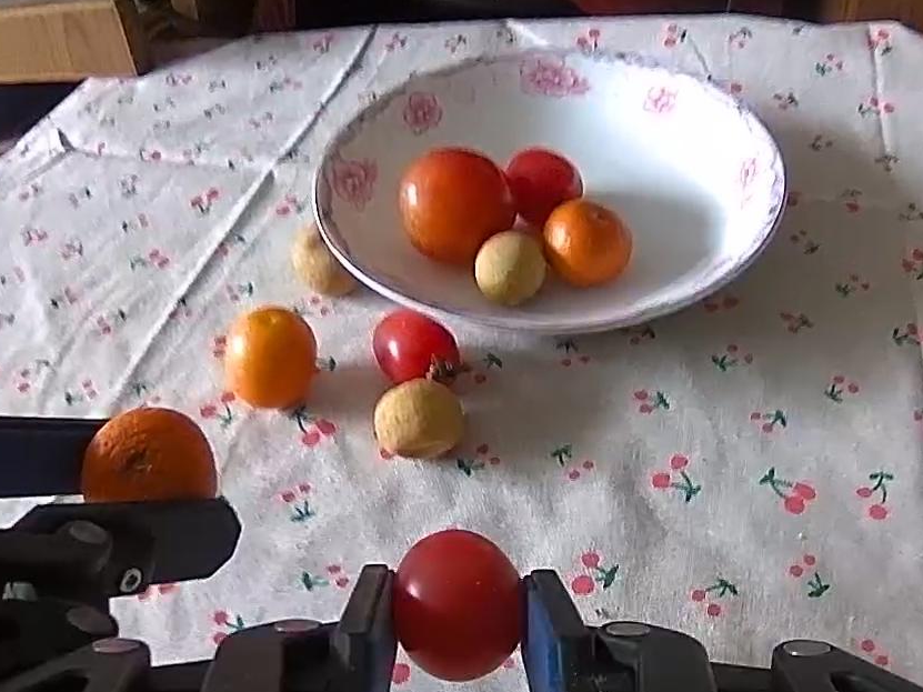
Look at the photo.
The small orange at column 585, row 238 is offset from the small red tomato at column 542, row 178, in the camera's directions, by 0.012 m to the right, 0.028 m down and 0.023 m back.
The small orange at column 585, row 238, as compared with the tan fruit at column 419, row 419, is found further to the right in the image.
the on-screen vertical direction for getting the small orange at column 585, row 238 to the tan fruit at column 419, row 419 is down
